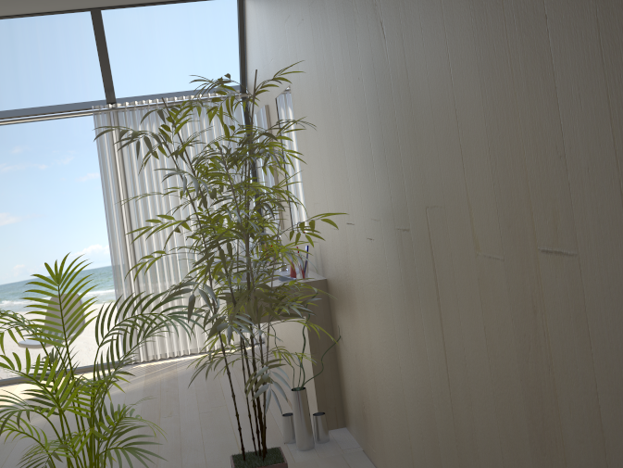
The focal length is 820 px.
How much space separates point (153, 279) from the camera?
6.62 metres

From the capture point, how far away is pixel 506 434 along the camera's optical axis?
2107 millimetres

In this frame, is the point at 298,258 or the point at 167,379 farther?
the point at 167,379

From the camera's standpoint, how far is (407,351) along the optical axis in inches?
115

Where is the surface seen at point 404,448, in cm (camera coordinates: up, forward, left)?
(-80, 316, -35)

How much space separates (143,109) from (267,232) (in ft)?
4.60

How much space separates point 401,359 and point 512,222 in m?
1.26

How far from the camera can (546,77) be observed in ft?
5.23

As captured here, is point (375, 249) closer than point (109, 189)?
Yes

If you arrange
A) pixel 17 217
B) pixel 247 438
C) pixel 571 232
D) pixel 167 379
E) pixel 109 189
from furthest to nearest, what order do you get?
pixel 17 217
pixel 109 189
pixel 167 379
pixel 247 438
pixel 571 232

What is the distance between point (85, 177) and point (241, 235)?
559 inches

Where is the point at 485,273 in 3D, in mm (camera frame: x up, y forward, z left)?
(-98, 2079, -437)

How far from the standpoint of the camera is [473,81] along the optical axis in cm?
196

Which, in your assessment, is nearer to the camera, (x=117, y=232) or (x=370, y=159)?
(x=370, y=159)

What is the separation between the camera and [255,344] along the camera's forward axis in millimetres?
6867

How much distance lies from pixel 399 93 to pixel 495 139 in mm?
731

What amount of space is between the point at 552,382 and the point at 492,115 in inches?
23.7

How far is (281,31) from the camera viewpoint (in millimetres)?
4615

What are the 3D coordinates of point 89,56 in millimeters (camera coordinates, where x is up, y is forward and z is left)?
(3600, 16415, 4533)

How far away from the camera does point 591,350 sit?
5.25 feet

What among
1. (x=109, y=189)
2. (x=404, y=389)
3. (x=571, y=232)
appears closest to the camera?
(x=571, y=232)

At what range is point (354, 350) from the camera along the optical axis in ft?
12.7

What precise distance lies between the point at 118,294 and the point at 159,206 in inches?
30.4
